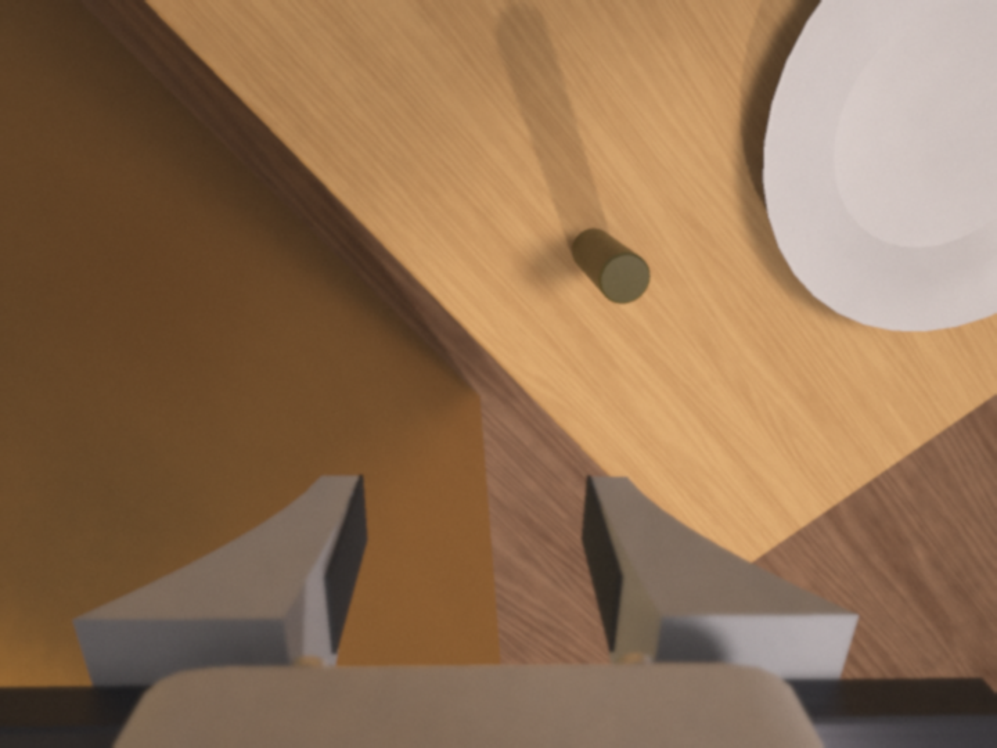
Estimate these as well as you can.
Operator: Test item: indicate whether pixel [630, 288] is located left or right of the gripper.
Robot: right
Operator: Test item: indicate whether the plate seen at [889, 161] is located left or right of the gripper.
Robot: right
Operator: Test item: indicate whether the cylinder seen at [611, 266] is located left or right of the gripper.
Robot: right
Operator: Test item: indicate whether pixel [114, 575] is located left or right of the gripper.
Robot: left
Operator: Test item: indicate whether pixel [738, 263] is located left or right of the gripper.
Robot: right
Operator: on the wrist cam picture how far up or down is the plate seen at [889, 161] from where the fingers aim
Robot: up by 4.8 centimetres
